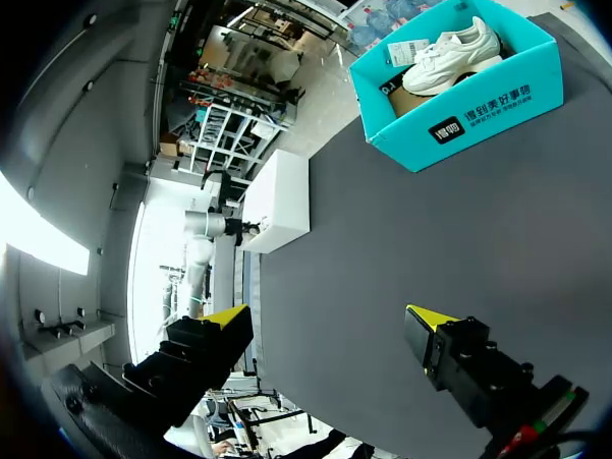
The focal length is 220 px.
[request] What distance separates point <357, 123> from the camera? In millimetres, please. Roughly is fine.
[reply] about 604 mm
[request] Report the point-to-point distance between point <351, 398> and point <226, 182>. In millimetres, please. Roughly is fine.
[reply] about 3748 mm
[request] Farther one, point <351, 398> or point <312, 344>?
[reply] point <312, 344>
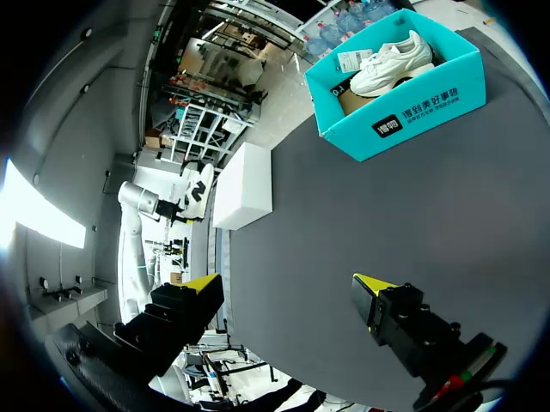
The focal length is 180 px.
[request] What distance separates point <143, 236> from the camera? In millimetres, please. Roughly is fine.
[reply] about 3222 mm
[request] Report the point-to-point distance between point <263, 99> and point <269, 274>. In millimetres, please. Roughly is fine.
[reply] about 3650 mm
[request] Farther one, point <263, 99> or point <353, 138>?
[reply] point <263, 99>
